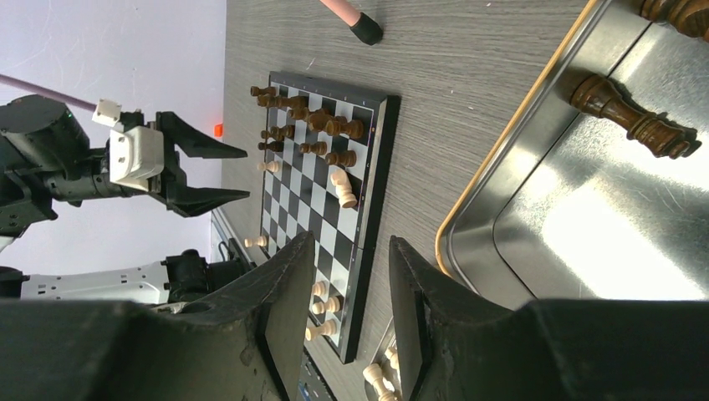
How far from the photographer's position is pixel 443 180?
27.2 cm

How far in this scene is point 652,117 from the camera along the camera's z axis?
152 millimetres

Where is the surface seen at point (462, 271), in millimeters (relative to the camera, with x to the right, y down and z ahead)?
(61, 41, 208)

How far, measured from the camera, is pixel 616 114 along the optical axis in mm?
159

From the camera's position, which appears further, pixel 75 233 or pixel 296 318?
pixel 75 233

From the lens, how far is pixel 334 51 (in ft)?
1.282

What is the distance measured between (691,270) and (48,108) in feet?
1.625

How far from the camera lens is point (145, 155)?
329 mm

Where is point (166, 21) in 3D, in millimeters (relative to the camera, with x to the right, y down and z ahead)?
(-397, -377, 749)

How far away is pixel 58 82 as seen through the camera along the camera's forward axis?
2.288 feet

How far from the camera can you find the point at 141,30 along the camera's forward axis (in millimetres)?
733

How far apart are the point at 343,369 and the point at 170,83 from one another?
716mm

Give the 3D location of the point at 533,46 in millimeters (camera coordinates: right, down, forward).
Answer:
(102, -90, 207)

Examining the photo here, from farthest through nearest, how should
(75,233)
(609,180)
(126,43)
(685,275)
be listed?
(75,233) → (126,43) → (609,180) → (685,275)

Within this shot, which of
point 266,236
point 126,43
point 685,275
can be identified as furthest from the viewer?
point 126,43

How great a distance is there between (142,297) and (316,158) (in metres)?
0.431

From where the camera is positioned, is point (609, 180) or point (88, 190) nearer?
point (609, 180)

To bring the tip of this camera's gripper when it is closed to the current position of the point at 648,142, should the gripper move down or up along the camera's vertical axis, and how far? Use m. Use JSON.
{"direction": "up", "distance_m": 0.042}

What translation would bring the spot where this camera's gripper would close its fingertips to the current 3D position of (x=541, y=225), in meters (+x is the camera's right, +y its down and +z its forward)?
(0.109, -0.003, 0.058)

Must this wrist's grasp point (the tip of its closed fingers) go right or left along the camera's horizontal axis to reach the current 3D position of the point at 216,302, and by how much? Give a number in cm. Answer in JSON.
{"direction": "left", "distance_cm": 2.7}

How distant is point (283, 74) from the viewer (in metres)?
0.475

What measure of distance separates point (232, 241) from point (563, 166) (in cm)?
73.0

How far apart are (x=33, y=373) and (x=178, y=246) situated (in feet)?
3.450

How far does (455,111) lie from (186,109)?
0.761 metres

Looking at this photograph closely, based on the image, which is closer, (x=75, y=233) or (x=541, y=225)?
(x=541, y=225)

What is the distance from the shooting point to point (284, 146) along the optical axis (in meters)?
0.484

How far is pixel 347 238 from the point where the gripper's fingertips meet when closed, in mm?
215
